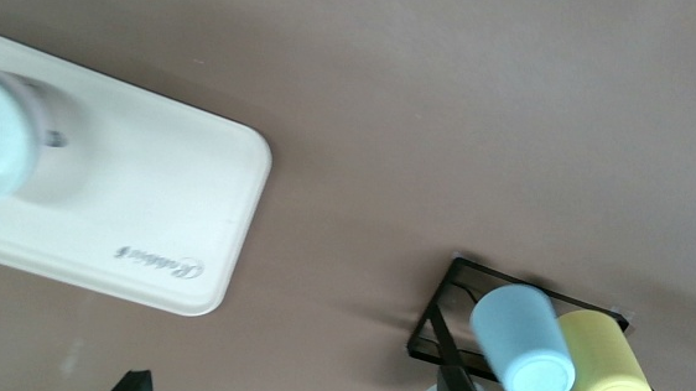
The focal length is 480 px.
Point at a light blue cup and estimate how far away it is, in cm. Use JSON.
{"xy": [513, 321], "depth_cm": 40.8}
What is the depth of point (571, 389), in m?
0.407
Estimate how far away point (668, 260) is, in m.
0.537
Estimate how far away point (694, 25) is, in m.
0.445
